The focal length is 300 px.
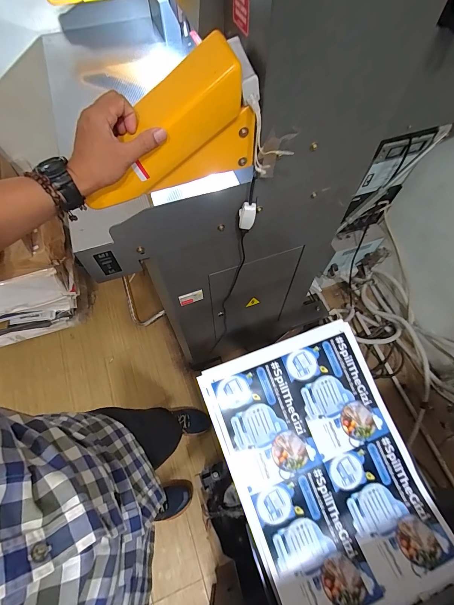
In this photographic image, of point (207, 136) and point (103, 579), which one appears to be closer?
point (103, 579)

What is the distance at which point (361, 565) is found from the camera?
1.690 feet

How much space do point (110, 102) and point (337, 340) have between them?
1.860ft

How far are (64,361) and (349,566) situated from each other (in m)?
1.34

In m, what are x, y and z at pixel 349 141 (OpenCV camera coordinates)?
(0.212, -0.278, 0.517)

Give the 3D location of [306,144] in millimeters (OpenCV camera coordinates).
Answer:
(131, -260, 493)

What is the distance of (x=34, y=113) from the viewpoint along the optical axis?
1.03m

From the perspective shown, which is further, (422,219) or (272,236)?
(422,219)

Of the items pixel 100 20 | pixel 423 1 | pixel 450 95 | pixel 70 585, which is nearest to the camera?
pixel 70 585

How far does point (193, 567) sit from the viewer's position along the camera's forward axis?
106.0 cm

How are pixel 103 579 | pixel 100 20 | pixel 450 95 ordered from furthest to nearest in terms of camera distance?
pixel 100 20 > pixel 450 95 > pixel 103 579

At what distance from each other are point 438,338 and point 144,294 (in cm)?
131.2

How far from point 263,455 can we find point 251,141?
0.55 meters

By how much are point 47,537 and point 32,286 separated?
3.968 feet

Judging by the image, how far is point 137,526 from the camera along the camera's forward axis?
0.39 meters

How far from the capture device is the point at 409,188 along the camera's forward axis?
4.113 ft

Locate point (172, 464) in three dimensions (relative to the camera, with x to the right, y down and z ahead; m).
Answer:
(-0.220, 0.656, 1.211)

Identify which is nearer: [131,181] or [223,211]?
[131,181]

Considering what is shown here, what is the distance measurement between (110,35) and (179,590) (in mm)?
1826

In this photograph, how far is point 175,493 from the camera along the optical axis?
1.12 metres

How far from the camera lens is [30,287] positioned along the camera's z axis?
4.006 feet

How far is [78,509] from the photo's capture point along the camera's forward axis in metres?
0.25

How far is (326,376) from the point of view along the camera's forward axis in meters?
0.61
